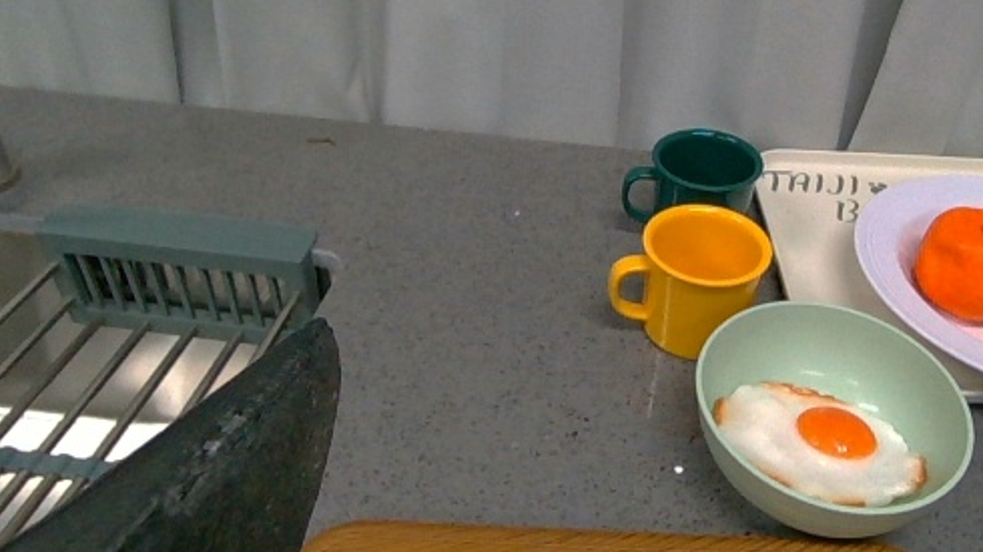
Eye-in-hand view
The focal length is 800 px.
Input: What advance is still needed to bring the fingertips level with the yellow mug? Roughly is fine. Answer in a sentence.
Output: The forward offset of the yellow mug from the gripper's fingertips along the gripper's axis is 289 millimetres.
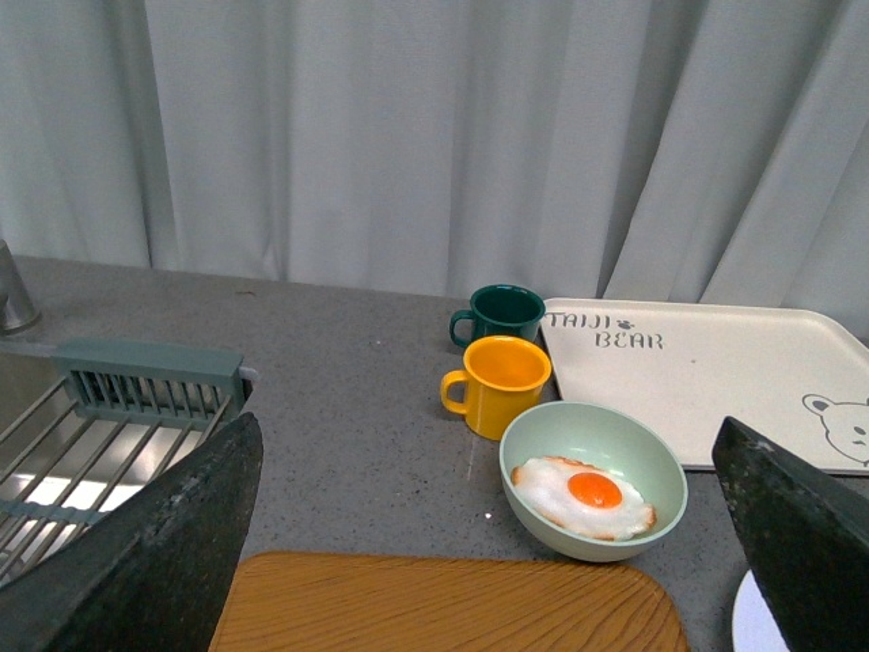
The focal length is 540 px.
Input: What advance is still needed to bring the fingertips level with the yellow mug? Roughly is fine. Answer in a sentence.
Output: The forward offset of the yellow mug from the gripper's fingertips along the gripper's axis is 340 millimetres.
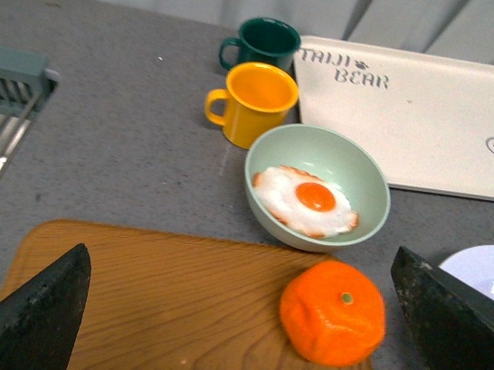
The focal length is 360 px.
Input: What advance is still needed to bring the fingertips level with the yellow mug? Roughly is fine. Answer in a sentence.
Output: The forward offset of the yellow mug from the gripper's fingertips along the gripper's axis is 332 millimetres.
